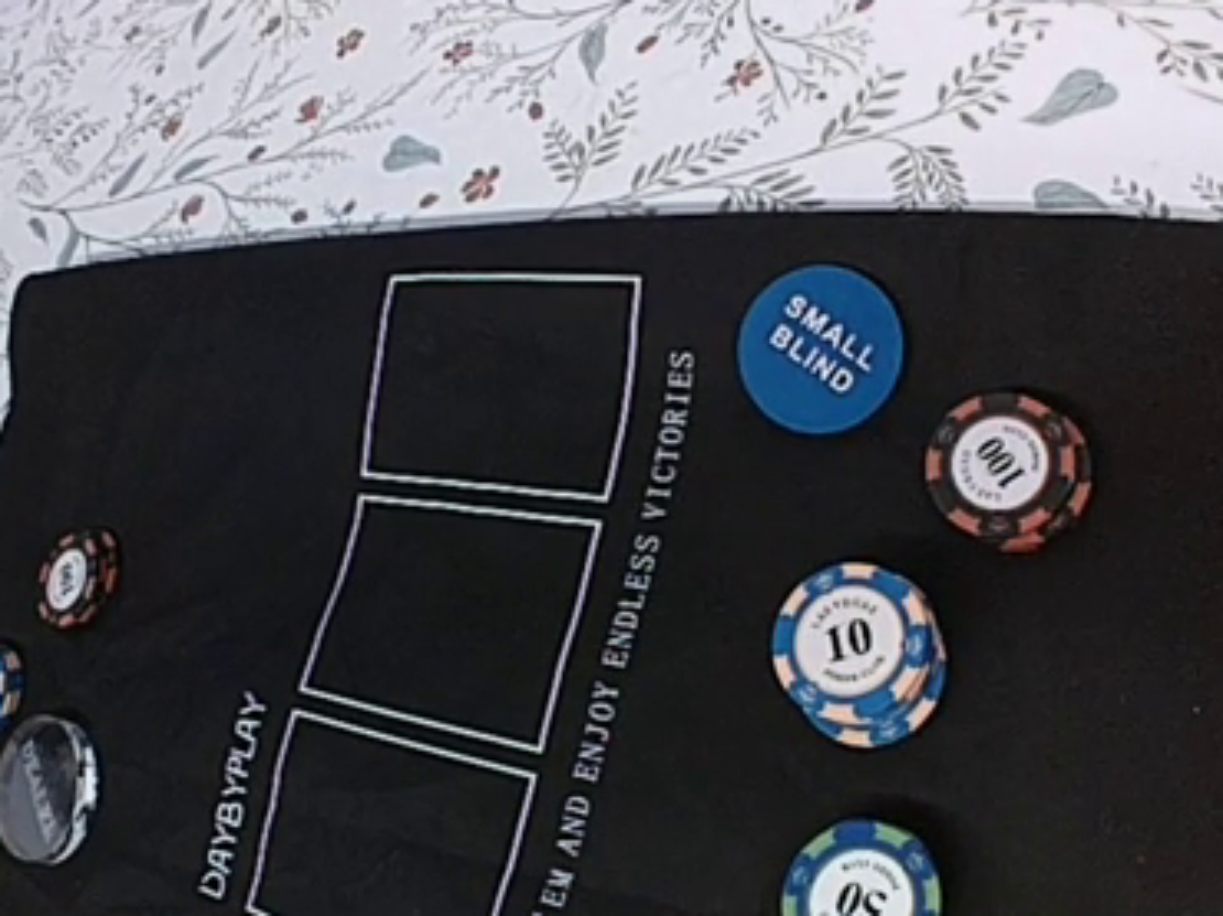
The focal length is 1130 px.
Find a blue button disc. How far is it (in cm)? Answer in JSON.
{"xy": [821, 352], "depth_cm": 30.8}
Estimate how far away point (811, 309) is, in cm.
30.9
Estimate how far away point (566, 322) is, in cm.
35.0
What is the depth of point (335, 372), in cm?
39.5
